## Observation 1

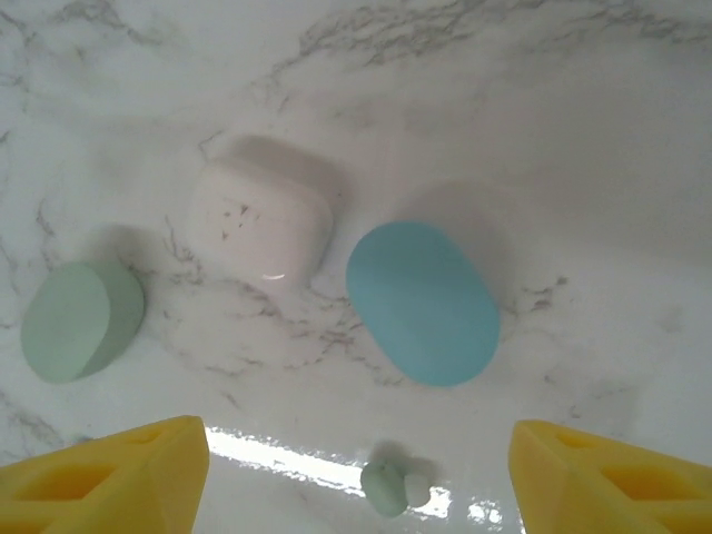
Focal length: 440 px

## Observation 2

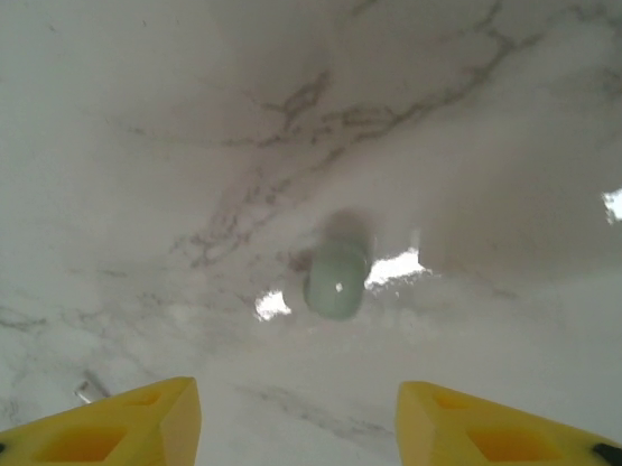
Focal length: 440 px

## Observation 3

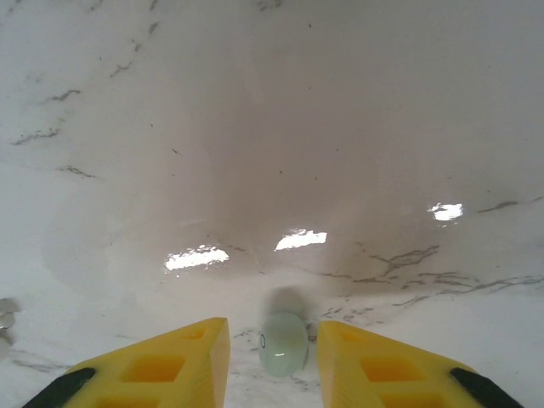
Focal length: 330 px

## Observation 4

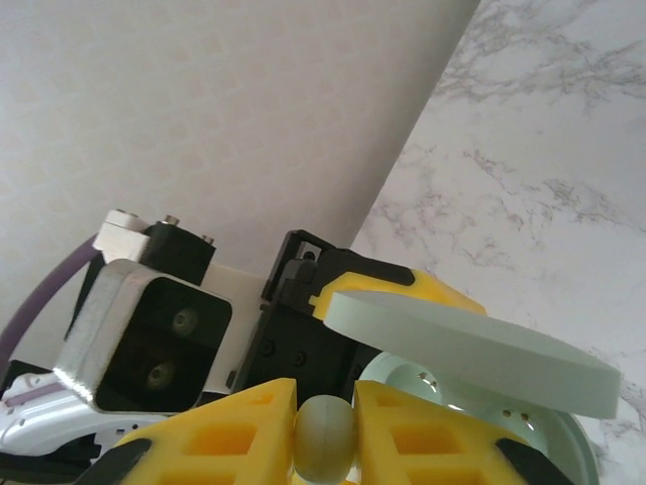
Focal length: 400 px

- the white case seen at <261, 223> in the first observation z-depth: 16.3 cm
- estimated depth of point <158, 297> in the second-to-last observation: 11.5 cm
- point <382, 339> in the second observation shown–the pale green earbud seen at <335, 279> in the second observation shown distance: 3.2 cm
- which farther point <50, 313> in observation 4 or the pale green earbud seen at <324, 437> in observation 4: Point <50, 313> in observation 4
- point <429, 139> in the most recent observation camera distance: 63.5 cm
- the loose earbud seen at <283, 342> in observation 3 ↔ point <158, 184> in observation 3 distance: 6.0 cm
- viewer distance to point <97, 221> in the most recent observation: 59.5 cm
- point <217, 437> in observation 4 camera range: 7.0 cm
